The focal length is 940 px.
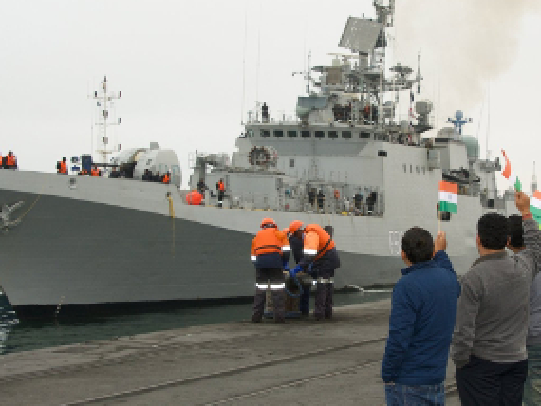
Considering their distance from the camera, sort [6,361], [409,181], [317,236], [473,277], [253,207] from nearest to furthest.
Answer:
[473,277], [6,361], [317,236], [253,207], [409,181]

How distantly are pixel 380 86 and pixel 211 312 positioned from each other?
1382 cm

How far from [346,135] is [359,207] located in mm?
2537

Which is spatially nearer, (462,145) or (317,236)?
(317,236)

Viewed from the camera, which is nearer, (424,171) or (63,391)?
(63,391)

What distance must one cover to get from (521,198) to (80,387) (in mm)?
5555

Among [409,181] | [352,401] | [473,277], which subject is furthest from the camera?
[409,181]

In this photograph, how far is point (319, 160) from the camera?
3092cm

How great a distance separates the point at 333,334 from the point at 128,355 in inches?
128

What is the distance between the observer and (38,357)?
11.4m

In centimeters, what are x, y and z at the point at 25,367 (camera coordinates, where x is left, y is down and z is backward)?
(272, 184, -1073)

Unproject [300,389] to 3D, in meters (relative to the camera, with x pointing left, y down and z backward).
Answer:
(-0.30, 1.83, -9.14)

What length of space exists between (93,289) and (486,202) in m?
20.5

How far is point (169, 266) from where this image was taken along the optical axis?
79.4 feet

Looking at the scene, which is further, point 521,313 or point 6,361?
point 6,361

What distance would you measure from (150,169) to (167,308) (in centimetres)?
364

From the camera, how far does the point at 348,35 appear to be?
3570cm

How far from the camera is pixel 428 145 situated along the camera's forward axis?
113 feet

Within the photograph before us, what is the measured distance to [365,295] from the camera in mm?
30230

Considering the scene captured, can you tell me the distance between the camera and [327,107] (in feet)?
108

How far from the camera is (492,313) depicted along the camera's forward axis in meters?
4.91

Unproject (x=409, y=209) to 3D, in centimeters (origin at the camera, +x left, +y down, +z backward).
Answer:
(-478, 23, -3211)

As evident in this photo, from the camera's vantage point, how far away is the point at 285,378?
9.84 m
